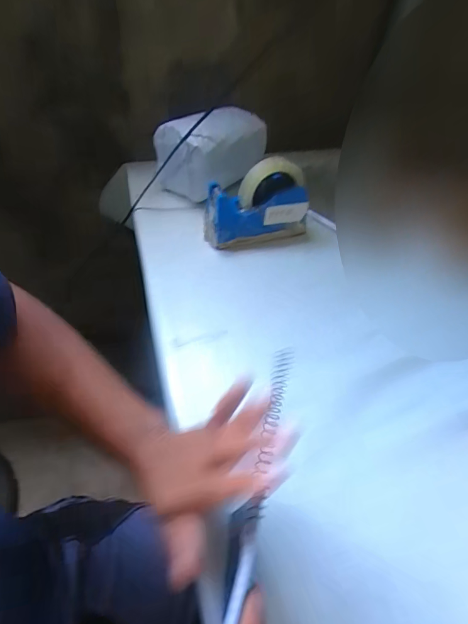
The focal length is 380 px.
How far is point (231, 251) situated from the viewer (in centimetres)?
59.6

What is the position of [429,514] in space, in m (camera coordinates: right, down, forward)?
(0.187, 0.194, 0.359)

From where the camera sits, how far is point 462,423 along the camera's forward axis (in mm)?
413

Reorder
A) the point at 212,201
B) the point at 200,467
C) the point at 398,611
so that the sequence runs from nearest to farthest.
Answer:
the point at 200,467
the point at 398,611
the point at 212,201

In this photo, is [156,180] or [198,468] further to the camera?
[156,180]

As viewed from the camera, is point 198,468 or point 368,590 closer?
point 198,468

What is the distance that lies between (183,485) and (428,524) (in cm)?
25.0

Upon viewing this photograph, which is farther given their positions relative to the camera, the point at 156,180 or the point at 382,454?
the point at 156,180

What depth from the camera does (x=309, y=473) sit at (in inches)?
14.60

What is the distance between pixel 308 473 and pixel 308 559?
0.073m

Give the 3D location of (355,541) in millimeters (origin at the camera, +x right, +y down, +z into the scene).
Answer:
(108, 206, 337)

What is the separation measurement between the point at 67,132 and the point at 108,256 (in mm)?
328

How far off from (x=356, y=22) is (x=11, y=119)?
74.8 cm

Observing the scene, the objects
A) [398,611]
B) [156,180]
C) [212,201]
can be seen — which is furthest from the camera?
[156,180]

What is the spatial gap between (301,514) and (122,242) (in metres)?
0.822

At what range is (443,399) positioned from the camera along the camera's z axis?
0.428 meters

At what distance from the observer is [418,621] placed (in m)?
0.296

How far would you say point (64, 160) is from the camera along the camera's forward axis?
2.866 ft

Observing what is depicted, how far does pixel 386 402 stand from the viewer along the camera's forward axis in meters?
0.424

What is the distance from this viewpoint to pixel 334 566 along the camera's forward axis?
1.045 feet

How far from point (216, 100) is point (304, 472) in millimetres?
622

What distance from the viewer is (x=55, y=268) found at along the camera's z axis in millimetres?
1093

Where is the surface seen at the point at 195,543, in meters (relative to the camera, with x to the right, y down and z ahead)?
(-0.024, 0.142, 0.231)
